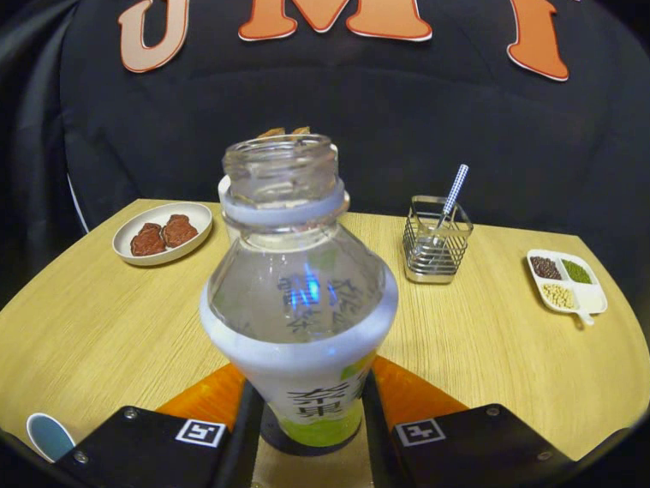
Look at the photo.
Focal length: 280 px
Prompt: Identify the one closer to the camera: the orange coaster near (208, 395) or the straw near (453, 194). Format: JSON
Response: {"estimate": "orange coaster"}

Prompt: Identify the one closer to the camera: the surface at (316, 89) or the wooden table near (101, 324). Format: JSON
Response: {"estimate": "wooden table near (101, 324)"}

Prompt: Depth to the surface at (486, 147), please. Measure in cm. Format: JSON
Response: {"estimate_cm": 41.3}

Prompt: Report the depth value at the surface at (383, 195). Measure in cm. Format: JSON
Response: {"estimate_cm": 52.3}

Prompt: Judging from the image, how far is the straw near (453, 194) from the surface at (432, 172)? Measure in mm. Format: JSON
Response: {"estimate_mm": 145}

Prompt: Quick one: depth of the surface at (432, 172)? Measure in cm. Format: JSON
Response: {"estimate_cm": 47.1}

